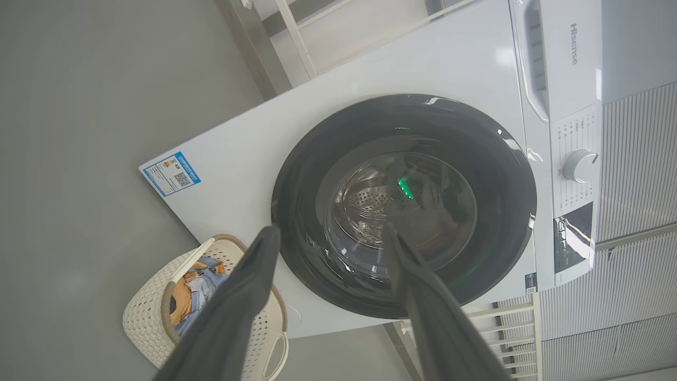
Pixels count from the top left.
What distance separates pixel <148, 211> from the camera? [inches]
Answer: 20.8 in
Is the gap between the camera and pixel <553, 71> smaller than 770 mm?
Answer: yes
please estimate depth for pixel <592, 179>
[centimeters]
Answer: 43.6 cm
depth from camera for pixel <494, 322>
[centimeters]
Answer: 154.3 cm
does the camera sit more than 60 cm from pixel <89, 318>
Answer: no
